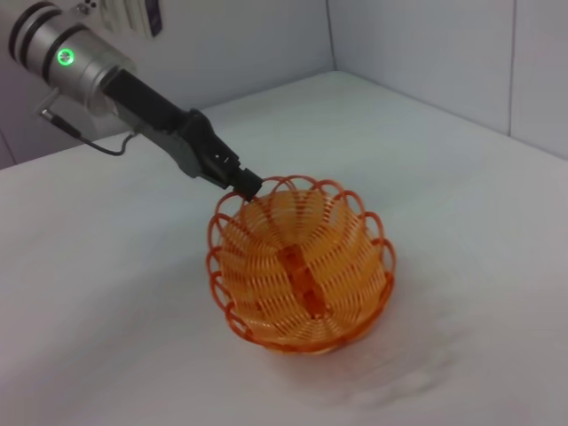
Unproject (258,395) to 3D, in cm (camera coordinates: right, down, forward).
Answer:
(-2.3, 13.1, 39.1)

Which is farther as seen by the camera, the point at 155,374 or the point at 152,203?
the point at 152,203

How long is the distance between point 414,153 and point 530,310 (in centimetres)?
28.2

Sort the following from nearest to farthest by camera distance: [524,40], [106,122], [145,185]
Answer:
[524,40] → [145,185] → [106,122]

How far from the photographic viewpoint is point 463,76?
2.238 feet

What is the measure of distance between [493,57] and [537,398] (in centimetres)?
41.0

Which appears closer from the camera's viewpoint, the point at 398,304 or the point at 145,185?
the point at 398,304

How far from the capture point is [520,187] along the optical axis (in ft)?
1.83

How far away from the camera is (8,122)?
98.6 cm

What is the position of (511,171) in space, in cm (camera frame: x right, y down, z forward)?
(24.0, -4.6, 58.6)

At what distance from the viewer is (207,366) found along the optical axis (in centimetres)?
42.1

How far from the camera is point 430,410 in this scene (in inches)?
14.11

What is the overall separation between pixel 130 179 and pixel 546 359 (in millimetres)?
560

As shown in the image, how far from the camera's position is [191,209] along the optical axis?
0.64m

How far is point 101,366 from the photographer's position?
1.445 ft

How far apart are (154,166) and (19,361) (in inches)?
14.46

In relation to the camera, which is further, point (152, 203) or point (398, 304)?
point (152, 203)

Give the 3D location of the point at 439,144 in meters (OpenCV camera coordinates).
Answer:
(0.185, -0.087, 0.666)

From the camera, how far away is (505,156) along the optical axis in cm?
61.4

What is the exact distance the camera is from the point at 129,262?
1.845ft

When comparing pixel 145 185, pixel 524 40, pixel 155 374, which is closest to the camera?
pixel 155 374

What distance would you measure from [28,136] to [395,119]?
26.70 inches

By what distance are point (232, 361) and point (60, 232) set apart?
332mm
